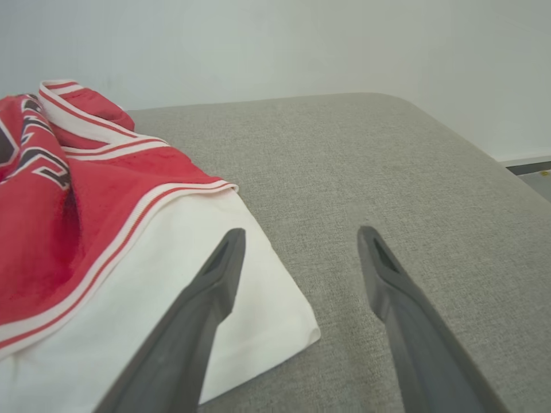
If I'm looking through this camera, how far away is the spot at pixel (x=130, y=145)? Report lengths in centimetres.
23.6 centimetres
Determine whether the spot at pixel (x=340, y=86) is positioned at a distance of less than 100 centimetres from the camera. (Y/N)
Y
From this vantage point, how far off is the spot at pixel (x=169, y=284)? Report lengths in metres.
0.152 metres
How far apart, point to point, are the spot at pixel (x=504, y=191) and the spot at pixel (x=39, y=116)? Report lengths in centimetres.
37.0 centimetres
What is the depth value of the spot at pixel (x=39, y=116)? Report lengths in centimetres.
21.6 centimetres
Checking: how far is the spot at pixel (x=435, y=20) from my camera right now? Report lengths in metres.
0.518 metres
